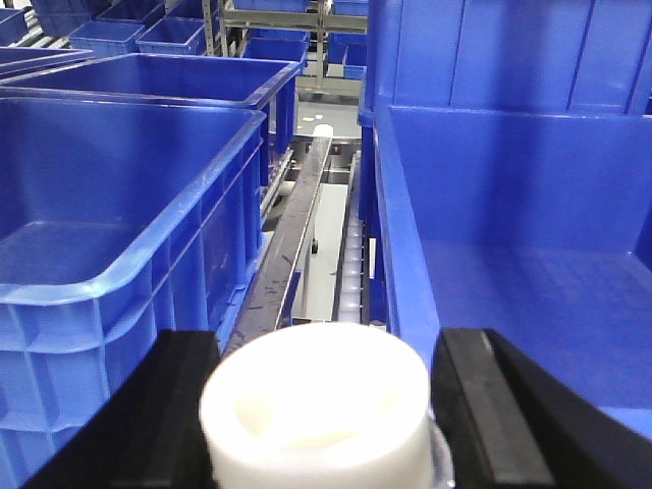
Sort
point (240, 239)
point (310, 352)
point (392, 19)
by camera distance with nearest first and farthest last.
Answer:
point (310, 352) < point (240, 239) < point (392, 19)

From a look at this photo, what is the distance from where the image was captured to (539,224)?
61.2 cm

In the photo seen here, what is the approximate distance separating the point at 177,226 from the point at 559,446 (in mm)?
260

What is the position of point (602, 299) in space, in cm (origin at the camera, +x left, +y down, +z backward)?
(-28.9, 7.5, -53.4)

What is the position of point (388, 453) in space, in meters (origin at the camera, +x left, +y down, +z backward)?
(-0.009, 0.034, -0.077)

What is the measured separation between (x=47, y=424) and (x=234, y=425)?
0.687ft

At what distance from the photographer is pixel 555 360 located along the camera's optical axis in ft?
1.49

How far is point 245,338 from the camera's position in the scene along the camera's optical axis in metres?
0.43

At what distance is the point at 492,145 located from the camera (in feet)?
1.91

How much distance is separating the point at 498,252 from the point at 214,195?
377 millimetres

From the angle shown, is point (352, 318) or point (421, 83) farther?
point (421, 83)

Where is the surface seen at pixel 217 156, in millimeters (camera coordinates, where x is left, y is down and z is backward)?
(88, -58, -415)

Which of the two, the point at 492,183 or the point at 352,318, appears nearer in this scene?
the point at 352,318

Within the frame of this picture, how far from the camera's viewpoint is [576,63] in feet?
1.78

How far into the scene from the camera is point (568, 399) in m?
0.08

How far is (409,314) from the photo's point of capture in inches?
8.41

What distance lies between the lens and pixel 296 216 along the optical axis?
667mm

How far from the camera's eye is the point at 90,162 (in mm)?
613

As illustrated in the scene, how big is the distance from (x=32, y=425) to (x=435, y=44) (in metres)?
0.50

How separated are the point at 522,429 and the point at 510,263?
0.55 meters

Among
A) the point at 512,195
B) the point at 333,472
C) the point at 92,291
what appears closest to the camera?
the point at 333,472
